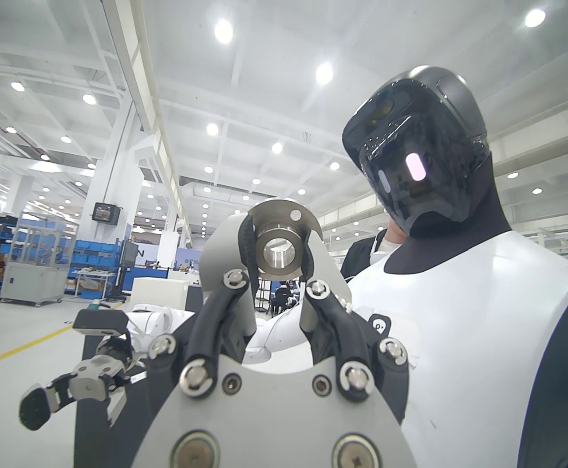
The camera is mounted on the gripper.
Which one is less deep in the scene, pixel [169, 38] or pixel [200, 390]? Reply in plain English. Comparing pixel [169, 38] with pixel [200, 390], the nearer to the camera is pixel [200, 390].
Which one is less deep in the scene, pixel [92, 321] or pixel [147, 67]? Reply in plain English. Comparing pixel [92, 321] with pixel [147, 67], the nearer to the camera is pixel [92, 321].
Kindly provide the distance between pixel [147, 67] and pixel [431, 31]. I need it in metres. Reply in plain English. The distance of pixel [147, 67] from pixel [431, 31] is about 5.35 m.
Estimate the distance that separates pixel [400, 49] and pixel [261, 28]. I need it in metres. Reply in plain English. Straight-line distance, pixel [400, 49] to pixel [261, 28]: 2.56 m.
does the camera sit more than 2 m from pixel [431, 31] Yes
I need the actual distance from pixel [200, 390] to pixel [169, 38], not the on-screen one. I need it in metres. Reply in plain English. As the crow flies, pixel [200, 390] to pixel [169, 38] is 5.77 m.
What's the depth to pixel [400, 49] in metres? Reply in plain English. Along the camera's viewing axis, pixel [400, 49] is 3.61 m out.
